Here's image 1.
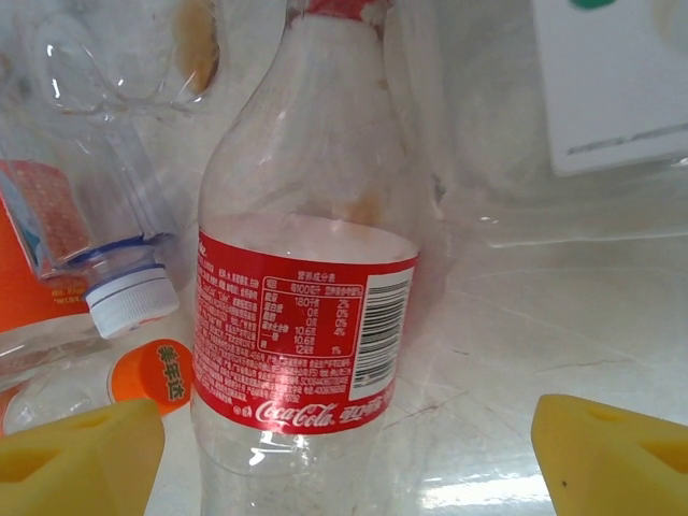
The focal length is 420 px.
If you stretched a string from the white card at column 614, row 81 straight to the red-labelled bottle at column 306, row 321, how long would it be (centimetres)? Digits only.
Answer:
7.4
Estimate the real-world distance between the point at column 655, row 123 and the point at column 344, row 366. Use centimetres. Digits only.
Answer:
7.8
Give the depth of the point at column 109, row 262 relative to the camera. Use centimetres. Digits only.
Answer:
15.8
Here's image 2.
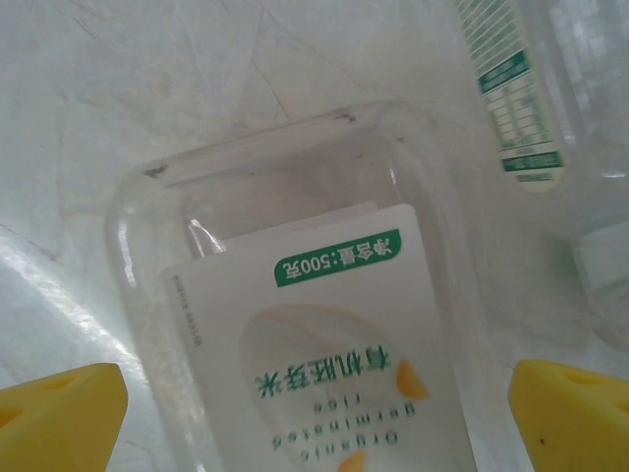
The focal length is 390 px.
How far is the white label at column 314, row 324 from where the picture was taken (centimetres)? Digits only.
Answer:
9.2
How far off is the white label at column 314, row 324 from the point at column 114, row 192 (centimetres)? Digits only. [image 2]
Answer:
9.4
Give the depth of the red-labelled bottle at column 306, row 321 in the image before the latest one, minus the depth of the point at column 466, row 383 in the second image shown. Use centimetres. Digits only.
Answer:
-4.9
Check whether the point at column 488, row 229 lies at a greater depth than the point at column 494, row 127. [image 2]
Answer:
Yep.
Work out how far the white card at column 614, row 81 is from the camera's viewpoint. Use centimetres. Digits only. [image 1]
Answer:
6.9
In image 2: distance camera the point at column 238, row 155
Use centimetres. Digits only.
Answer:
13.8
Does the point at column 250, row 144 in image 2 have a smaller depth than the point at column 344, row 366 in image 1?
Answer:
Nope.
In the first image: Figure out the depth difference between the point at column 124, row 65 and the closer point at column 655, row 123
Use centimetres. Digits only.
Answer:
12.2
